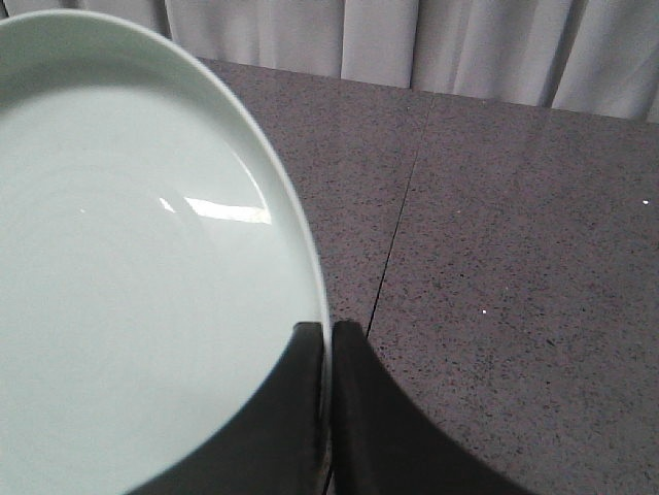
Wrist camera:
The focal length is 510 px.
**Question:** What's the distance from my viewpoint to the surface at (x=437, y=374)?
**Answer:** 0.339 m

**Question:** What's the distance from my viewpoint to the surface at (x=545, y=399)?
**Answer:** 0.327 m

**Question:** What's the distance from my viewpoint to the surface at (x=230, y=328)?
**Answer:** 0.143 m

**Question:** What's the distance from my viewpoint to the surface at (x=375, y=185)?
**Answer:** 0.498 m

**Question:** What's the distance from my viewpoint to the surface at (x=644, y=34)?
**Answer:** 0.561 m

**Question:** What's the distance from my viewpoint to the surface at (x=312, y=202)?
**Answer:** 0.474 m

